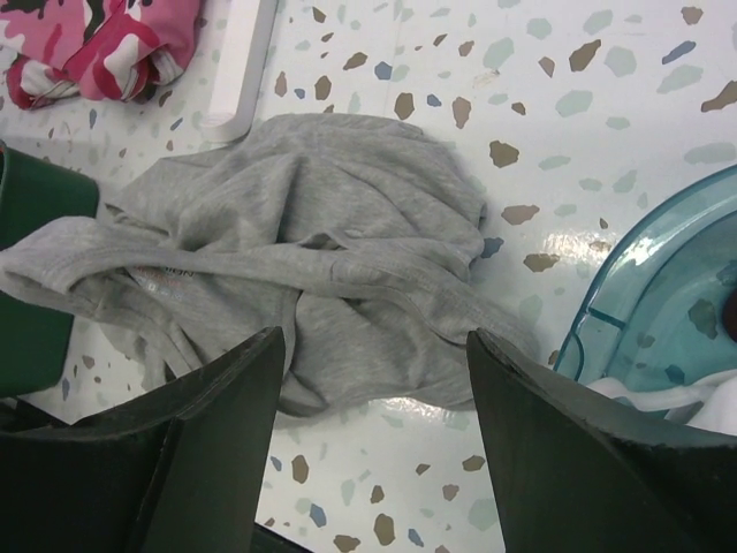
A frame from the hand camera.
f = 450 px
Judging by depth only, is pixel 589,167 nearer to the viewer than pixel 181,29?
Yes.
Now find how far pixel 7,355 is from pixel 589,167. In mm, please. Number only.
485
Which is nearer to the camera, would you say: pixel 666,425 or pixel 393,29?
pixel 666,425
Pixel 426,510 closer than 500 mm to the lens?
Yes.
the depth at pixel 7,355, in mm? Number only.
396
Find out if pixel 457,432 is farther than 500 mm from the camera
No.
